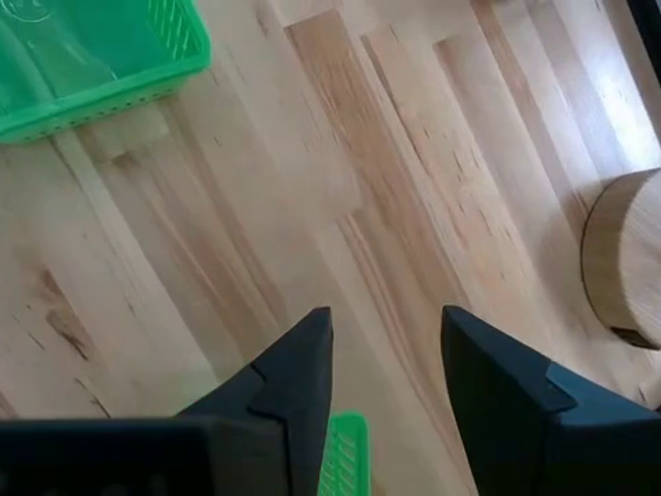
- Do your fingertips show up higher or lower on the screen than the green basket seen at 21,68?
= lower
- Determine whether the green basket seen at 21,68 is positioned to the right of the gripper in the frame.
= no
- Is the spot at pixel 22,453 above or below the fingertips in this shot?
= below
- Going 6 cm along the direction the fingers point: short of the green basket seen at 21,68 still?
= yes
